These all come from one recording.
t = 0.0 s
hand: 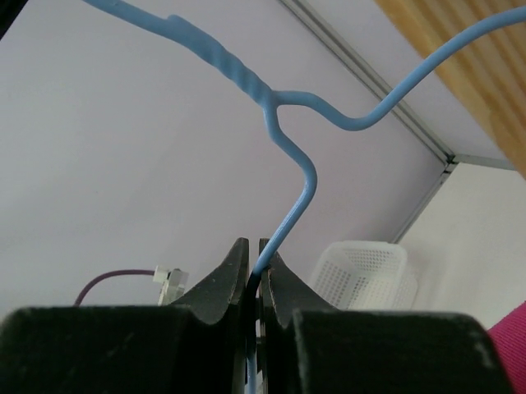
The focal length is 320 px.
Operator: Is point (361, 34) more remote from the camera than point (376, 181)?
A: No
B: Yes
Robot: A
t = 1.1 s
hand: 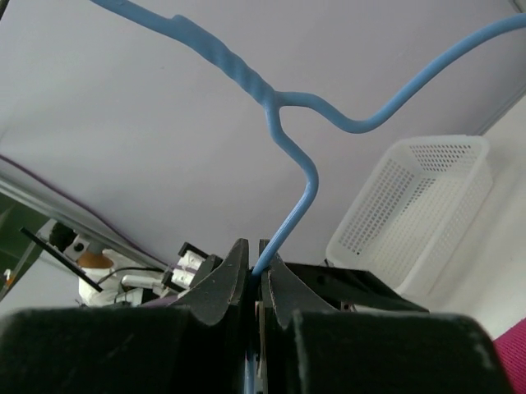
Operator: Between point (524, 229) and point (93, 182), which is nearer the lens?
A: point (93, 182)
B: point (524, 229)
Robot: B
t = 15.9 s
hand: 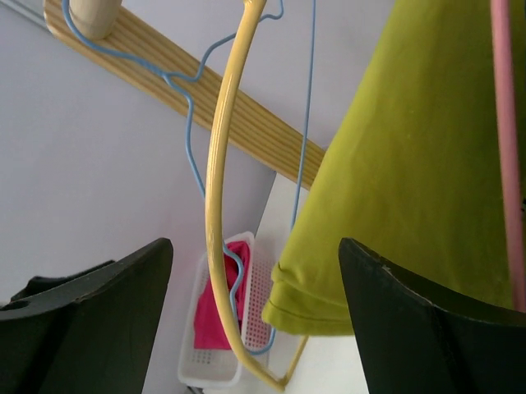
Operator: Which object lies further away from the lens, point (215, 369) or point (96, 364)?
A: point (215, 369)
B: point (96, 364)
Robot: A
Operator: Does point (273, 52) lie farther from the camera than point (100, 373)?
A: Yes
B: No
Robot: A
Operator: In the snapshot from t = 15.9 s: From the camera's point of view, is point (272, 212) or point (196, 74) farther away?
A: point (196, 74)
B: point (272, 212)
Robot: B
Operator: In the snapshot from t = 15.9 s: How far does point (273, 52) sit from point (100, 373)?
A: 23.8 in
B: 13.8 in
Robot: A
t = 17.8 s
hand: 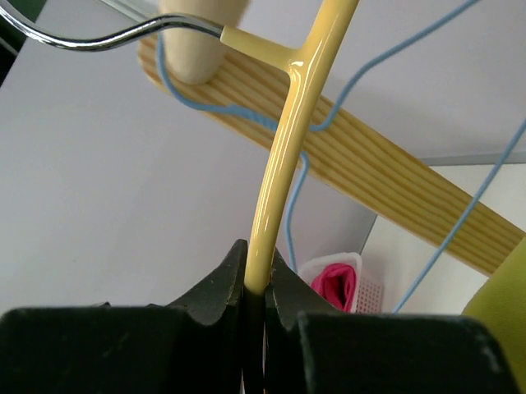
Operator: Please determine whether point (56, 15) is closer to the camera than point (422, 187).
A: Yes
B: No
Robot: B
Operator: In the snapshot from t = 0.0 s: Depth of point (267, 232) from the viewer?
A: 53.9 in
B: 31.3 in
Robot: B
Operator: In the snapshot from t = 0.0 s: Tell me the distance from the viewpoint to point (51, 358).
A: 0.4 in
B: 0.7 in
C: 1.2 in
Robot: C
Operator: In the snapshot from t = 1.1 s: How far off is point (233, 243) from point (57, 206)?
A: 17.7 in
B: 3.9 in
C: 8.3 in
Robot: A
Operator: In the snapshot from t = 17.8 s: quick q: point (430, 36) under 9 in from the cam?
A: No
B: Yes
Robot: A
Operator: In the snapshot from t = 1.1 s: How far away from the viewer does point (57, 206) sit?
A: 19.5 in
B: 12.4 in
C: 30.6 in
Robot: C
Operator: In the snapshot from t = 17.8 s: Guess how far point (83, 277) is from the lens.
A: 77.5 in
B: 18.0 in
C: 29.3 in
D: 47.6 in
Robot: C
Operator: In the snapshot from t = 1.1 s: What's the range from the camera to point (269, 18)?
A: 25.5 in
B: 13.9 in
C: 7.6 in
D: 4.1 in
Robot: A
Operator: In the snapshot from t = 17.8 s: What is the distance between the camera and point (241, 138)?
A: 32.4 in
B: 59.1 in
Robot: A
